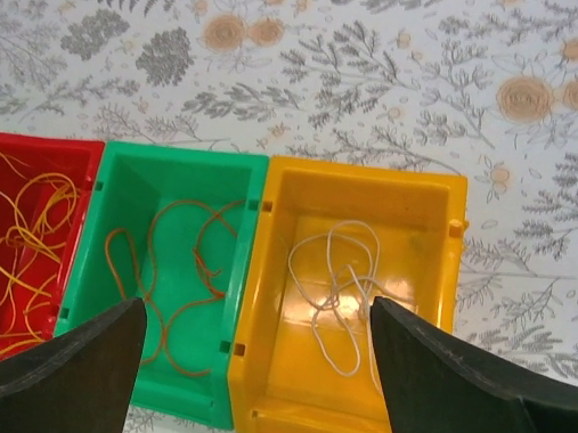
the yellow bin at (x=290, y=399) depth (from camera):
32 cm
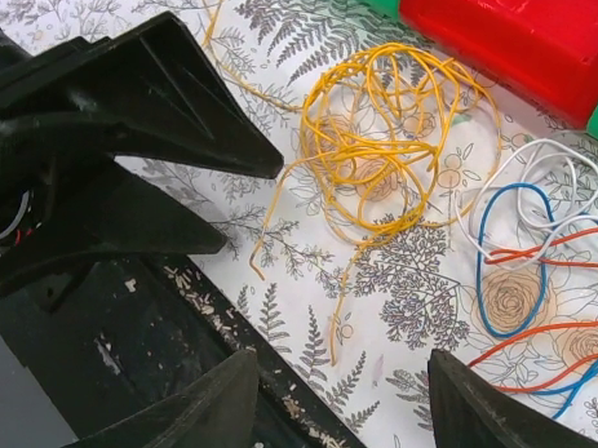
the red bin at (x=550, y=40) depth (from camera):
23 cm
